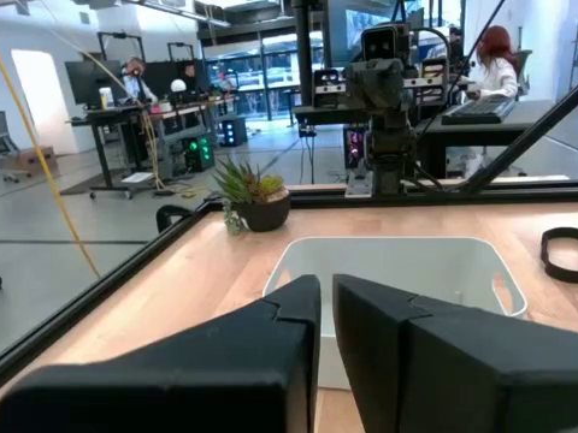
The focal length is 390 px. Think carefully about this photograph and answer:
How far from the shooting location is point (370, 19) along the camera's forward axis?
133.1 centimetres

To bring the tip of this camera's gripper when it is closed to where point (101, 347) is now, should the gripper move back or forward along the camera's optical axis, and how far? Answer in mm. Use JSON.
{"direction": "forward", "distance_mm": 300}

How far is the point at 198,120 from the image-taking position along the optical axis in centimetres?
488.8

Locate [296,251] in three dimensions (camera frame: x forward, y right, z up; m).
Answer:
(0.409, 0.008, -0.037)

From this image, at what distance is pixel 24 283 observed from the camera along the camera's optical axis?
257.7cm

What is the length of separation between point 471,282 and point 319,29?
1146 millimetres

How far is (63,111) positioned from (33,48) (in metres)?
0.739

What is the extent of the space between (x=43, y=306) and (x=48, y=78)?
3586 millimetres

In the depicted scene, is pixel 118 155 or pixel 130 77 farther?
pixel 118 155

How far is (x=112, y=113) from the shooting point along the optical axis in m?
4.028

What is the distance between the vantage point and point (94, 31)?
4.598 meters

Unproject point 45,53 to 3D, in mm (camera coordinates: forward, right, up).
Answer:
(4588, -2906, 1943)

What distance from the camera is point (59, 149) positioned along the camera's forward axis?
15.732 ft

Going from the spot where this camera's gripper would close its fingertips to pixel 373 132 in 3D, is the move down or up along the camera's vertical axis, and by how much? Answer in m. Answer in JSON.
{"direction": "up", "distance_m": 0.169}

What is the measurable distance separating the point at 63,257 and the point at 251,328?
335.9 centimetres

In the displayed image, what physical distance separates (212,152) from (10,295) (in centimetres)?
288.3

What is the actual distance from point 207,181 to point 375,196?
3.919 m

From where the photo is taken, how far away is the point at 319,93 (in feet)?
4.350

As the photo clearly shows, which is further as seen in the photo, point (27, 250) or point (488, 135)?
point (27, 250)

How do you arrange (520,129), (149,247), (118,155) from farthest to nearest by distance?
1. (118,155)
2. (520,129)
3. (149,247)

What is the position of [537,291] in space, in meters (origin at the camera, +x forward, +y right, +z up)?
(0.423, 0.270, -0.082)

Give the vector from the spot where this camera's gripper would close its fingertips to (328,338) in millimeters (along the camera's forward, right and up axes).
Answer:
(184, 20, -72)

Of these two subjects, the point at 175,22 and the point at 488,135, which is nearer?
the point at 488,135

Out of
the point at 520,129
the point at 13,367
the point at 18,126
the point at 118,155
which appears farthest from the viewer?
the point at 18,126

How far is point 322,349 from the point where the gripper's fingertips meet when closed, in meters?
0.208

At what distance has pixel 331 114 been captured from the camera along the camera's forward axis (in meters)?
1.300

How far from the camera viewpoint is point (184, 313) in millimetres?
456
